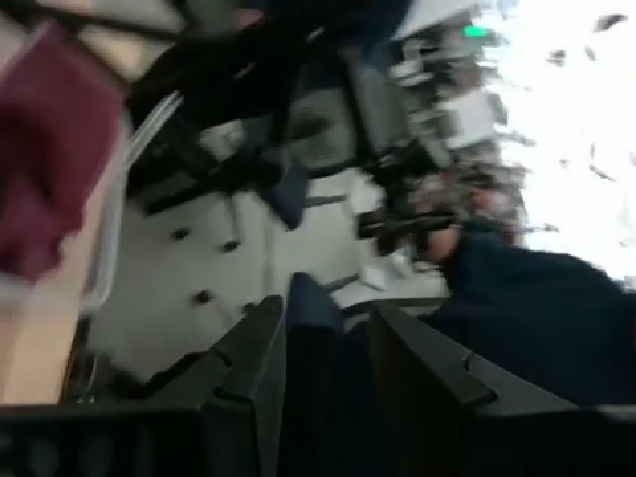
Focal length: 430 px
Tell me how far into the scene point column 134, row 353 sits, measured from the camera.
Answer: Approximately 1641 millimeters.
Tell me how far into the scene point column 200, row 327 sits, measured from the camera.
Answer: Approximately 2014 millimeters.
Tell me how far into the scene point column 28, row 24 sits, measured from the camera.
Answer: Approximately 564 millimeters.
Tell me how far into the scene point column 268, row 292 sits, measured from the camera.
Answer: Approximately 2627 millimeters.
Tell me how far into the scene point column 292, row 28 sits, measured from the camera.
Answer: Approximately 594 millimeters.
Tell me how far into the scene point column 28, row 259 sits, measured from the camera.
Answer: Approximately 441 millimeters.
